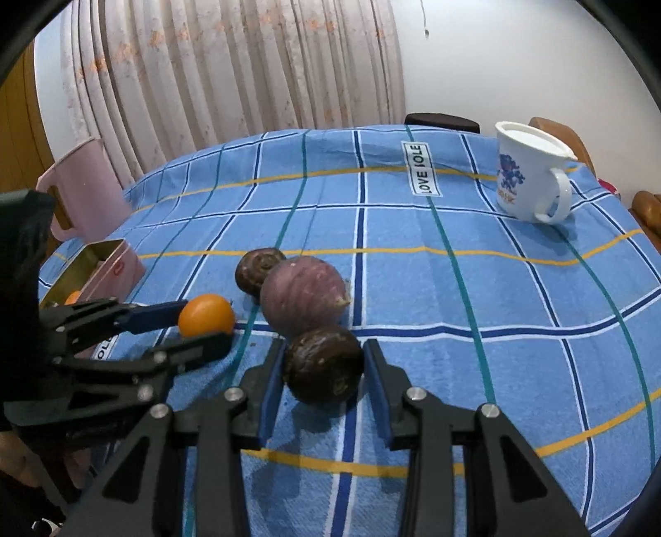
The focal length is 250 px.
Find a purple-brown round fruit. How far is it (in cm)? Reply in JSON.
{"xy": [304, 295], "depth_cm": 12.4}
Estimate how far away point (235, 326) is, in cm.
17.2
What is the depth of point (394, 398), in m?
0.074
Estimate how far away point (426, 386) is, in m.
0.117
